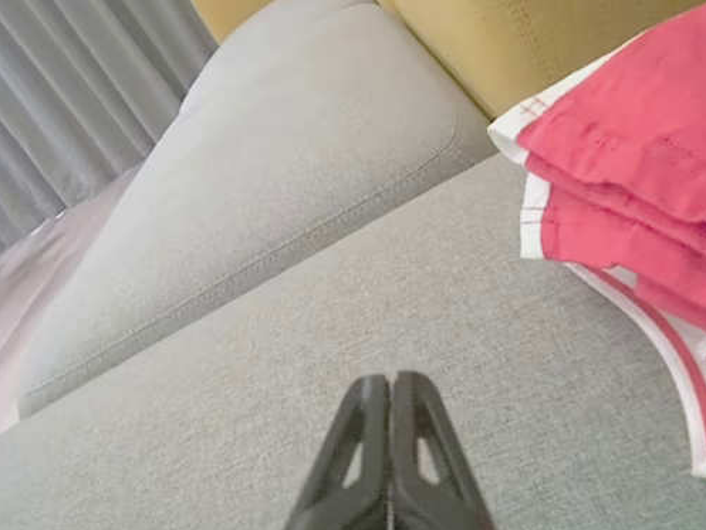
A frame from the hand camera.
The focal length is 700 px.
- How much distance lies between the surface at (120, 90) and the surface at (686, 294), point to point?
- 3.94 m.
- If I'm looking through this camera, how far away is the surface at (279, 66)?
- 1.19 m.
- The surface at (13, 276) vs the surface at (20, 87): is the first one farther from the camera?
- Nope.
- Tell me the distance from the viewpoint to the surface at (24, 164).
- 3.91 m.
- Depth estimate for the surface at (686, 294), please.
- 0.16 m.
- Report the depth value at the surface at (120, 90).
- 3.79 m.
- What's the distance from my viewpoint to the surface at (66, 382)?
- 0.68 m.
